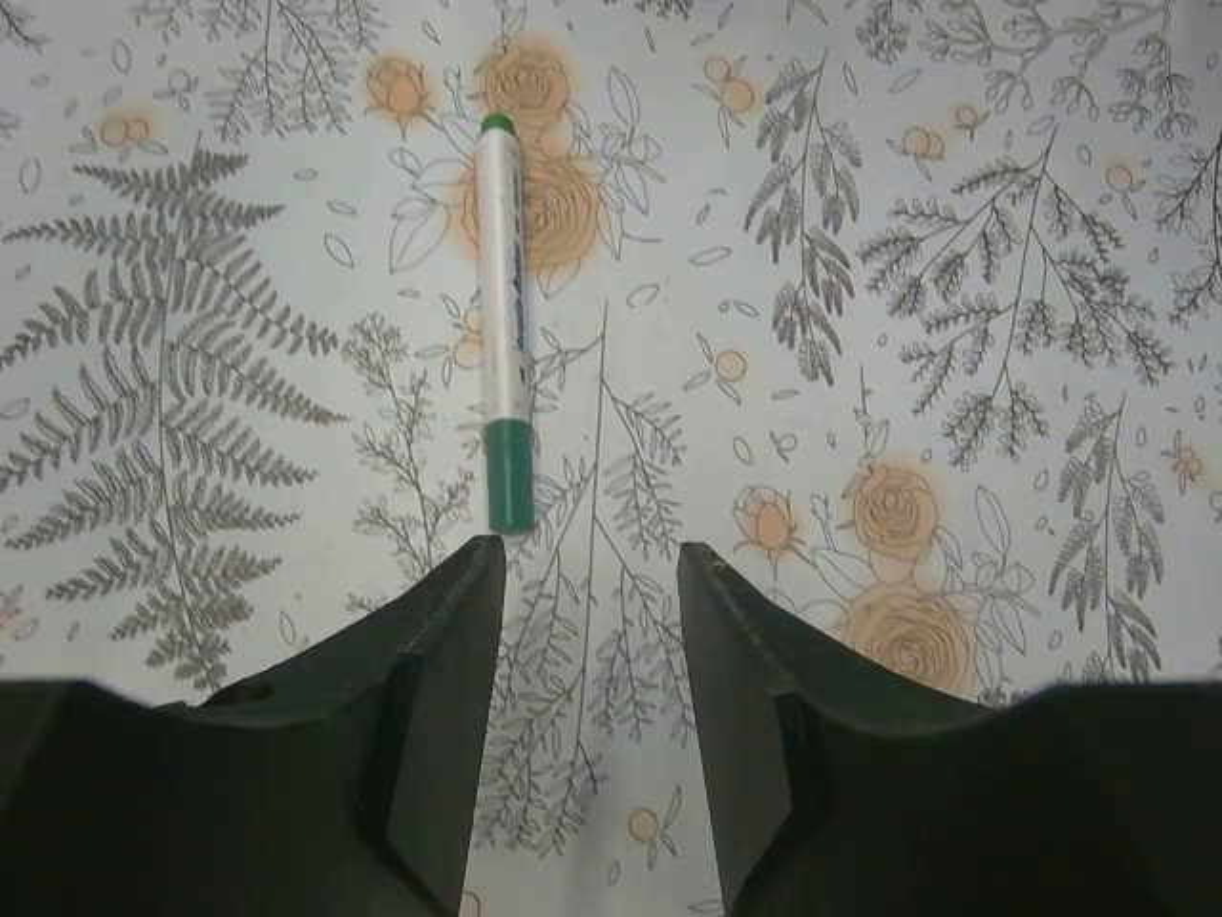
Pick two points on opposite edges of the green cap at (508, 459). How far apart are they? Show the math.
True size: about 3.2 cm
Edge pixels: (507, 419), (510, 533)
Size in the image = sqrt((510 - 507)^2 + (533 - 419)^2) = 114 px
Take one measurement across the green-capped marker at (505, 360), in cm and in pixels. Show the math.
True size: about 12.3 cm
Edge pixels: (498, 113), (510, 533)
Size in the image = sqrt((510 - 498)^2 + (533 - 113)^2) = 420 px
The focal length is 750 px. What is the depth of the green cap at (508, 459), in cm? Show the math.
Distance = focal length * true size / size in the image = 750 * 3.2 / 114 = 21.1 cm
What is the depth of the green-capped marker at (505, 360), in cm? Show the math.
Distance = focal length * true size / size in the image = 750 * 12.3 / 420 = 22.0 cm
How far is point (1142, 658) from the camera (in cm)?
22.0
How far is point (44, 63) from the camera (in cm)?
22.1
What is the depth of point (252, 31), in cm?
22.8
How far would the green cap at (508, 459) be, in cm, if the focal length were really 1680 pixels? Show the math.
Distance = focal length * true size / size in the image = 1680 * 3.2 / 114 = 47.2 cm
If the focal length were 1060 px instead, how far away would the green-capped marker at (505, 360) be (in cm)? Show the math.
Distance = focal length * true size / size in the image = 1060 * 12.3 / 420 = 31.0 cm
